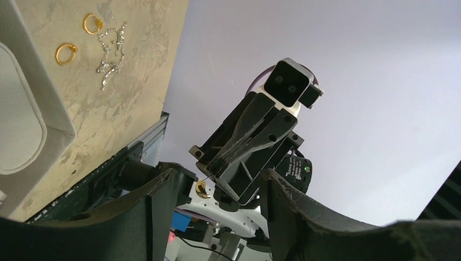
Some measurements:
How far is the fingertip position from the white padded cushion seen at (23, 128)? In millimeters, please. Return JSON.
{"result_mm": 106}
